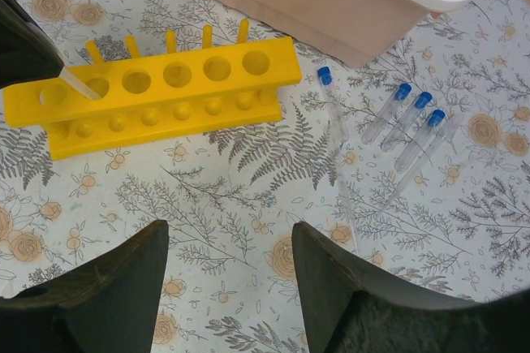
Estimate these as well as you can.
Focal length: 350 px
**Estimate the left/right move needed to align the gripper with the tiny blue-capped tube at 394,101. [cm]**
18.1cm right, more or less.

**So how far away from us is the tiny blue-capped tube at 394,101 in this picture, in cm?**
Its depth is about 38.7cm.

